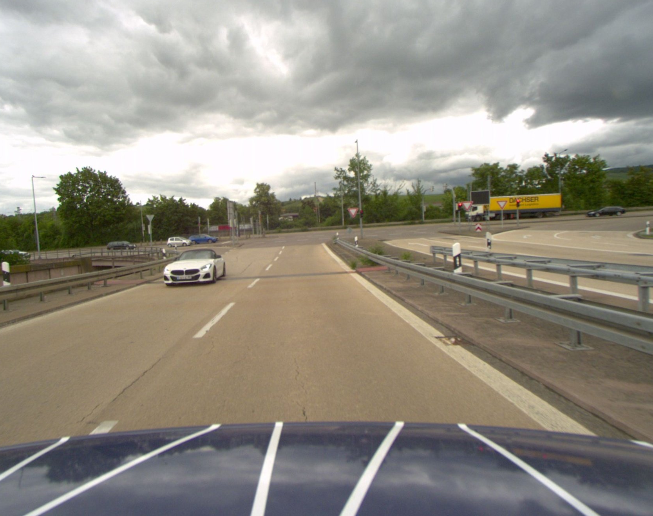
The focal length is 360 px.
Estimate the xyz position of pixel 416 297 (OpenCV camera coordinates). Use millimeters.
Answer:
(1996, 913, 8655)

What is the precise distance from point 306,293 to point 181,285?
16.1ft

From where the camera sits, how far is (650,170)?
67997 mm

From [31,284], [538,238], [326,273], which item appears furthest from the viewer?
[538,238]

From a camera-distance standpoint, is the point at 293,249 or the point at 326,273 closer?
the point at 326,273

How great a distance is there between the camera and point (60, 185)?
208ft

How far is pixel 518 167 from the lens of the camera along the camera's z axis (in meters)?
68.5

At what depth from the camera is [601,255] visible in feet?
54.0

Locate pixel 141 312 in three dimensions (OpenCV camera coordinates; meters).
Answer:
(-4.63, 1.37, 8.40)

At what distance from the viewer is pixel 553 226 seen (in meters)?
43.6

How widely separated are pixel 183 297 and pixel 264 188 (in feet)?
200

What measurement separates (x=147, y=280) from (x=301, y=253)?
13.6 meters

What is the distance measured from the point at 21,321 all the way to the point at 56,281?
4454 millimetres

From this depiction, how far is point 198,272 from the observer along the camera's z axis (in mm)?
12195

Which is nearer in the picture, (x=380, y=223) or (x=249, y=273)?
(x=249, y=273)

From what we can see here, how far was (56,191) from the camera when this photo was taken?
63.8 meters

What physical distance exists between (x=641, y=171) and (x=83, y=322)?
85.1 m

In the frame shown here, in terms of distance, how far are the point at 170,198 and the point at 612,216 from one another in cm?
7461

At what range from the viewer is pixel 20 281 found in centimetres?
941

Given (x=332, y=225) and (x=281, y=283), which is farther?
(x=332, y=225)

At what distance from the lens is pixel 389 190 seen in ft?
230

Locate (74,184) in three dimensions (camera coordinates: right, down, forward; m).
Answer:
(-49.35, -14.24, 63.21)

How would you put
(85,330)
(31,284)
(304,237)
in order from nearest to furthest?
1. (85,330)
2. (31,284)
3. (304,237)
